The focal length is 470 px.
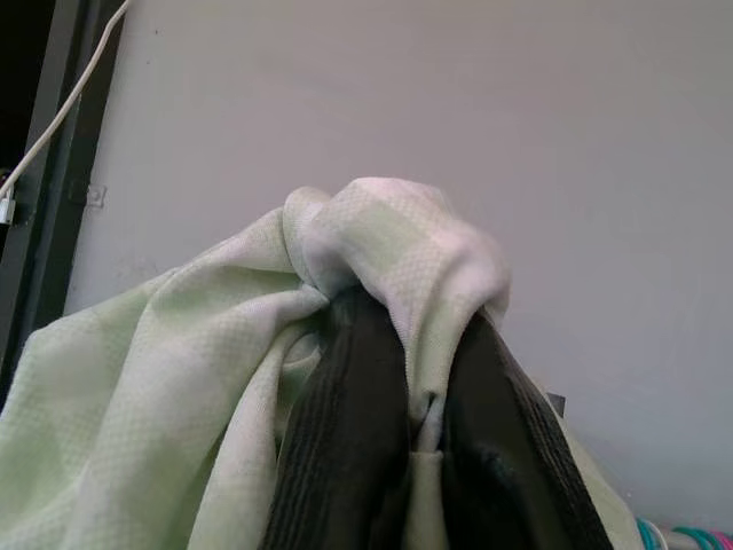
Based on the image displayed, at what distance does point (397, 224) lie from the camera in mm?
76

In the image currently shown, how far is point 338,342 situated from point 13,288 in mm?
835

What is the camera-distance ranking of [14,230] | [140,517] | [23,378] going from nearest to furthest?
1. [140,517]
2. [23,378]
3. [14,230]

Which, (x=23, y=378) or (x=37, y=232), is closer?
(x=23, y=378)

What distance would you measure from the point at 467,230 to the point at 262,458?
1.88 inches

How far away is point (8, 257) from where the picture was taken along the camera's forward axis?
2.332ft

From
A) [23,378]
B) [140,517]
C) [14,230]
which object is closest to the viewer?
[140,517]

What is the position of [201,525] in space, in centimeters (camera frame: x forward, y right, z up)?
(6.4, -2.3, -3.5)

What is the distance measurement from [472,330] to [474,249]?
0.043 ft

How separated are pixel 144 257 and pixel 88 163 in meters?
0.196

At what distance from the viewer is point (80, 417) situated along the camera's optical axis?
0.282 ft

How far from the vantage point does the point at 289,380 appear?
0.278 feet

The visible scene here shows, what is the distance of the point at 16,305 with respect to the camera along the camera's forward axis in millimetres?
710

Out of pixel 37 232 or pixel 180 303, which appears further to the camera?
pixel 37 232

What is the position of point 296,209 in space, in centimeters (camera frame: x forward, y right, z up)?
(9.7, -1.5, 1.3)

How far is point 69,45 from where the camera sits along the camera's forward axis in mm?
715

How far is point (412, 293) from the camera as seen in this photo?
0.067 m

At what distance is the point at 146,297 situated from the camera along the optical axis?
0.331ft

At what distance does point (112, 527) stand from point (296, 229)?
57 millimetres

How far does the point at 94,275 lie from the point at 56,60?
13.40 inches

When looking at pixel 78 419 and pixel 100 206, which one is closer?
pixel 78 419

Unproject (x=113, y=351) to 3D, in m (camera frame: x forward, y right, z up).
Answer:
(0.094, -0.052, -0.016)

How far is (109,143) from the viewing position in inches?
29.94
